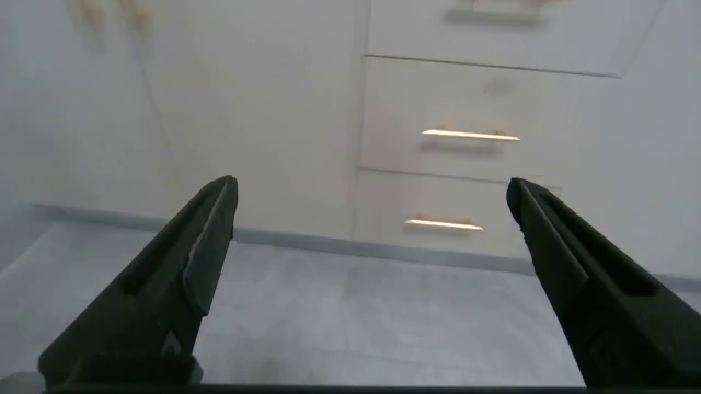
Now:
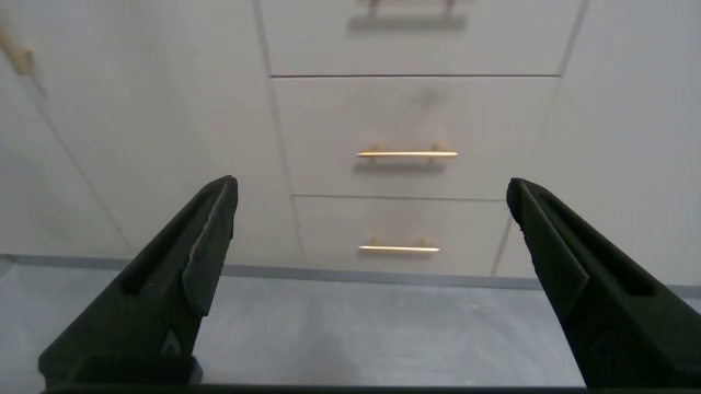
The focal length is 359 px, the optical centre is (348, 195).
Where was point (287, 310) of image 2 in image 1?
[336, 277]
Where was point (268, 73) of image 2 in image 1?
[364, 52]
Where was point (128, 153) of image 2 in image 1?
[214, 117]
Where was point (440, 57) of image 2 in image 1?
[519, 50]
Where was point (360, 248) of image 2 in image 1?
[407, 223]
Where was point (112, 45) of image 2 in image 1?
[229, 15]
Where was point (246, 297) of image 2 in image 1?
[296, 263]
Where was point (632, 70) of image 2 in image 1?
[679, 74]
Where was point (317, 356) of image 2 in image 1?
[367, 317]
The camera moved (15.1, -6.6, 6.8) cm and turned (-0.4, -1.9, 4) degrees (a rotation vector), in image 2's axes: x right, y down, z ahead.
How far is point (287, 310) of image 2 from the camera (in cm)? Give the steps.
Match in image 1: (336, 277)
Lens distortion: small
Without the rotation = (336, 277) rotated by (0.4, 1.9, -4) degrees = (354, 275)
Parallax in x = 354 - 287 = 67 px
Pixels from centre = 354 - 348 = 6 px
Depth = (focal length * move right - pixels from centre * move ahead) / parallax = (359 * 15.1 - 6 * 6.8) / 67 = (5420.9 - 40.8) / 67 = 5380.1 / 67 = 80.3 cm
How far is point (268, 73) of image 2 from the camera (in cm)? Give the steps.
Match in image 1: (364, 52)
Lens distortion: small
Without the rotation = (364, 52) rotated by (0.4, 1.9, -4) degrees = (366, 48)
Parallax in x = 366 - 268 = 98 px
Pixels from centre = 366 - 348 = 18 px
Depth = (focal length * move right - pixels from centre * move ahead) / parallax = (359 * 15.1 - 18 * 6.8) / 98 = (5420.9 - 122.4) / 98 = 5298.5 / 98 = 54.1 cm
